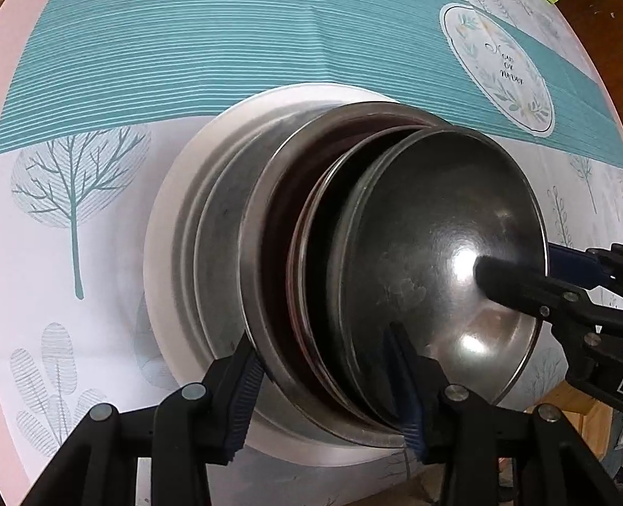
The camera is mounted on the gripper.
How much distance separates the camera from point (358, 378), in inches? 3.8 inches.
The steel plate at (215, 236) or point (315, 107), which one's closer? The steel plate at (215, 236).
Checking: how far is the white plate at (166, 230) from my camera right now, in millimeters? 127 millimeters.
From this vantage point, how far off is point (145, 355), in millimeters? 126 millimeters.
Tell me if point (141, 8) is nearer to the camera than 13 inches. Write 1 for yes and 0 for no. 1
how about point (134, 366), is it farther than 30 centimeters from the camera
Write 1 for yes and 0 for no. 0
